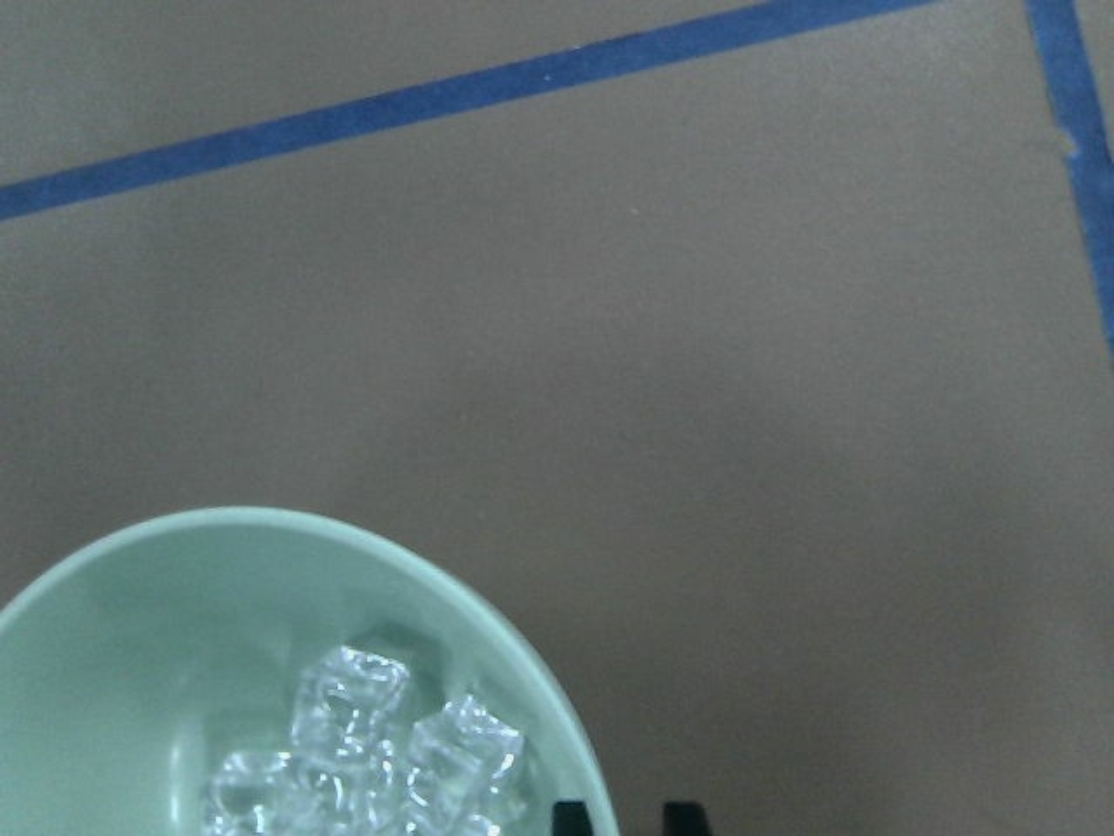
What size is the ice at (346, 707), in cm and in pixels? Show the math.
True size ≈ 2.4 cm
Edges: (333, 758), (361, 652)
Size in the image = √((361 − 333)² + (758 − 652)²) = 110 px
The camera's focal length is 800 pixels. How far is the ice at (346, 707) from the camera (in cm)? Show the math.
Distance = focal length × true size / size in the image = 800 × 2.4 / 110 = 17.5 cm
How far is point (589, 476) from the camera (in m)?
0.187
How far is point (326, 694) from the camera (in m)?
0.178
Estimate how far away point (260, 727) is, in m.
0.182
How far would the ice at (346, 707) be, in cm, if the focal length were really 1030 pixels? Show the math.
Distance = focal length × true size / size in the image = 1030 × 2.4 / 110 = 22.5 cm
